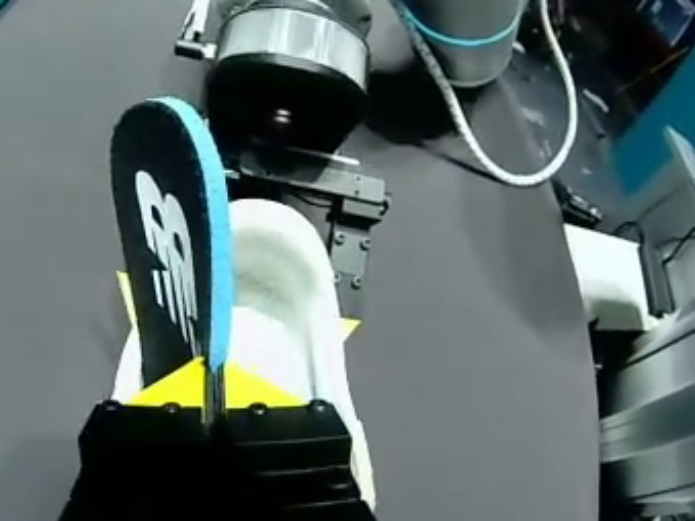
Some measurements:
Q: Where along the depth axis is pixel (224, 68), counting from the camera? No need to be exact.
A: 15cm
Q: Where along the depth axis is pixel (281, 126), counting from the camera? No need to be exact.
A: 17cm
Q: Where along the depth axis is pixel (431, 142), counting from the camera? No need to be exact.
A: 39cm
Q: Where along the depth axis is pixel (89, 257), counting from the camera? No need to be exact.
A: 23cm
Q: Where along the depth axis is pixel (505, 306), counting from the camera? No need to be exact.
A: 34cm
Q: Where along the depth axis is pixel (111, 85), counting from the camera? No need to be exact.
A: 29cm
